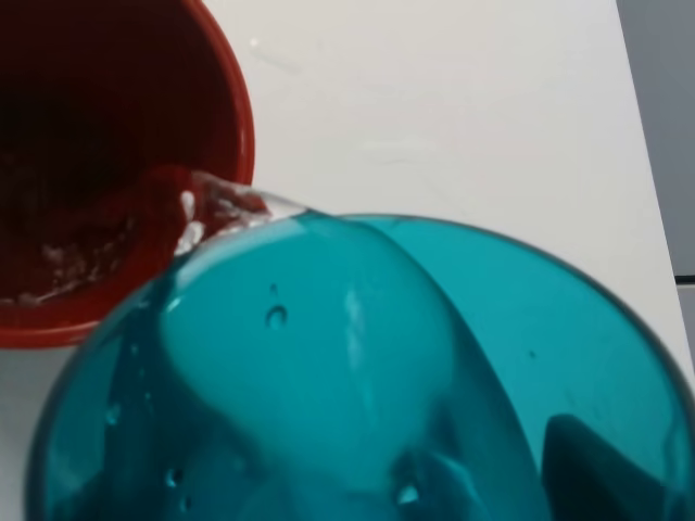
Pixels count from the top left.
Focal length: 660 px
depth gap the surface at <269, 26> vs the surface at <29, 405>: 4 cm
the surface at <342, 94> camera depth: 25 cm
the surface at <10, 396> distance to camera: 20 cm
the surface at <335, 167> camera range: 25 cm
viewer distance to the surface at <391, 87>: 26 cm
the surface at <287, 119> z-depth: 24 cm
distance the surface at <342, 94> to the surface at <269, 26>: 4 cm
